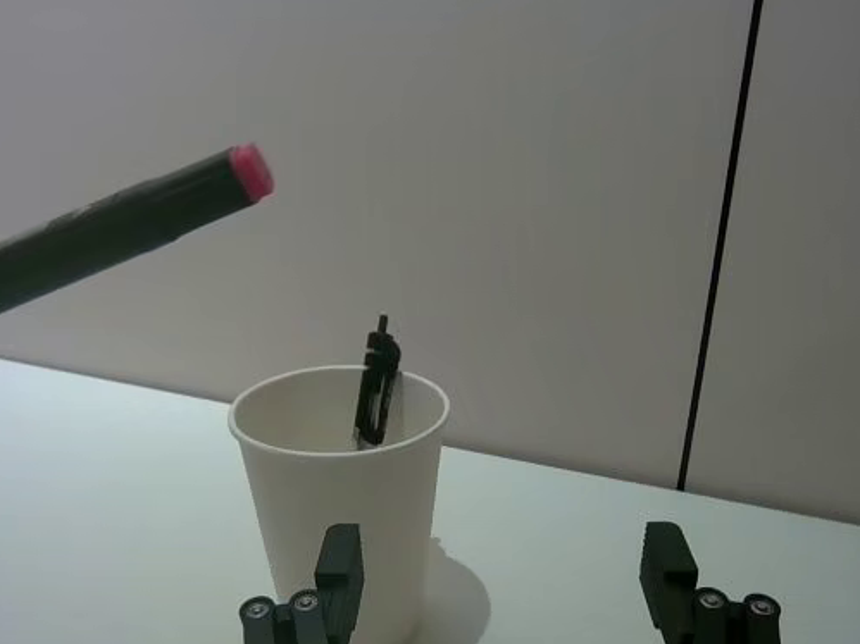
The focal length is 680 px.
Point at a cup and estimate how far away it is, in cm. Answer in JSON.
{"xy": [336, 486], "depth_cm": 24.1}
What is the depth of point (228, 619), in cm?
32.1
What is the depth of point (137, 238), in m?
0.169
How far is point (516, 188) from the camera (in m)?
0.404
